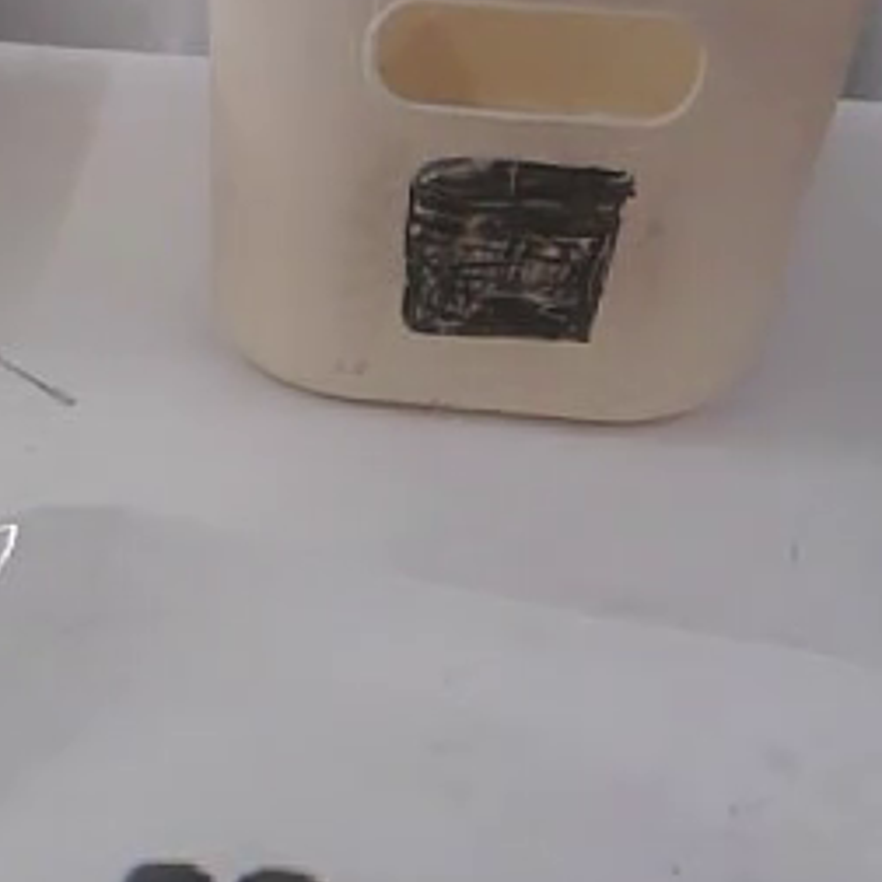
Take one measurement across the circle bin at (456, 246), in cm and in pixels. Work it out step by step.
True span ≈ 14.2 cm
Edges: (215, 87), (841, 87)
Span in pixels = 841 - 215 = 626 px
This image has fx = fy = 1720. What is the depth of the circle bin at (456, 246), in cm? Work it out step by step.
Depth = focal length × true span / span in pixels = 1720 × 14.2 / 626 = 39.0 cm
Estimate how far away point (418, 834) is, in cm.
32.9
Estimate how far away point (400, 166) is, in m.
0.402
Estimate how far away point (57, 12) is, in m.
0.702
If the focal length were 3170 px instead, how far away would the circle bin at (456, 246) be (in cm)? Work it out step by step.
Depth = focal length × true span / span in pixels = 3170 × 14.2 / 626 = 71.9 cm
